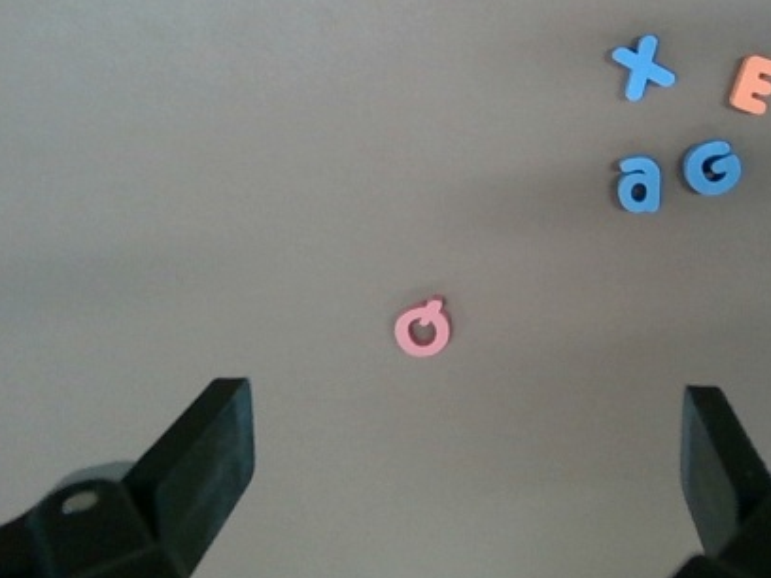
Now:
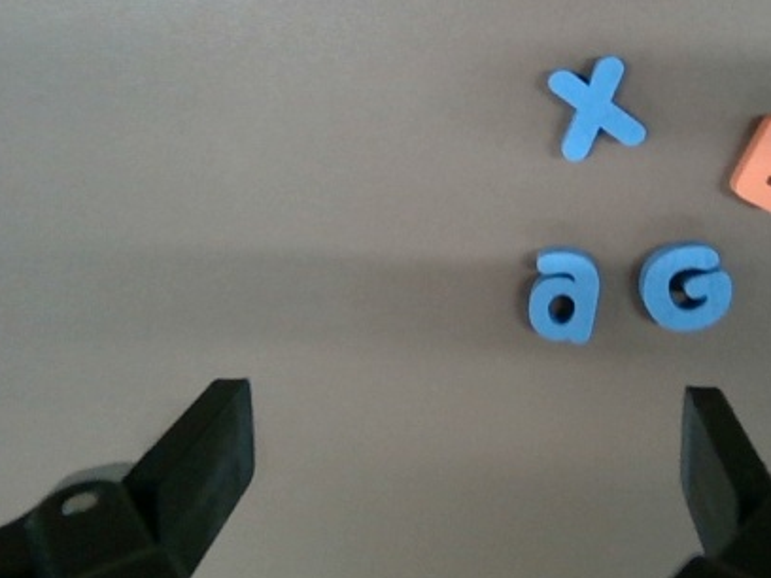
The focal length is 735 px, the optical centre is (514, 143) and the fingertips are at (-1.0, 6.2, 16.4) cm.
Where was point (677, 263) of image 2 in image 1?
[705, 153]
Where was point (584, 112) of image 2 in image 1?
[637, 70]
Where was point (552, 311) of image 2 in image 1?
[633, 194]
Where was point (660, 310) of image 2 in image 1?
[699, 184]
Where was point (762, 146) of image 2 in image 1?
[746, 75]
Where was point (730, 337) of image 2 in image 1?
[743, 195]
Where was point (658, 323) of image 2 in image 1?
[699, 192]
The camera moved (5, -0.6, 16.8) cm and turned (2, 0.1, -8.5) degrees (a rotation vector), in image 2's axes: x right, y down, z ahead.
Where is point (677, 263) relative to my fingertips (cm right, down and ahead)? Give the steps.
Match in image 1: (705, 153)
Lens distortion: small
With the camera's turn undone = (705, 153) rotated by (-2, -0.1, 8.5) degrees = (698, 207)
Parallax in y = 207 - 263 = -56 px
Pixels from centre = 207 - 143 = 64 px
Depth = (focal length * move down - pixels from centre * move ahead) / parallax = (735 * (-0.6) - 64 * 16.8) / (-56) = (-441 - 1075.2) / (-56) = -1516.2 / (-56) = 27.1 cm
Right of the camera = (x - centre x) * depth / focal length = (677 - 514) * 27.1 / 735 = 6.0 cm
Down from the camera = (y - centre y) * depth / focal length = (263 - 143) * 27.1 / 735 = 4.4 cm
From the fingertips = (right, down, depth) - fingertips = (6.0, 4.4, 27.1) - (-1.0, 6.2, 16.4) = (7.0, -1.8, 10.7) cm
Between the fingers? no
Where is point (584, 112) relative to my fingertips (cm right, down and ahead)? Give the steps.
Match in image 1: (637, 70)
Lens distortion: small
With the camera's turn undone = (637, 70) rotated by (-2, -0.1, 8.5) degrees = (643, 115)
Parallax in x = 643 - 584 = 59 px
Pixels from centre = 643 - 514 = 129 px
Depth = (focal length * move right - pixels from centre * move ahead) / parallax = (735 * 5 - 129 * 16.8) / 59 = (3675 - 2167.2) / 59 = 1507.8 / 59 = 25.6 cm
Right of the camera = (x - centre x) * depth / focal length = (584 - 514) * 25.6 / 735 = 2.4 cm
Down from the camera = (y - centre y) * depth / focal length = (112 - 143) * 25.6 / 735 = -1.1 cm
From the fingertips = (right, down, depth) - fingertips = (2.4, -1.1, 25.6) - (-1.0, 6.2, 16.4) = (3.4, -7.3, 9.2) cm
Between the fingers? no
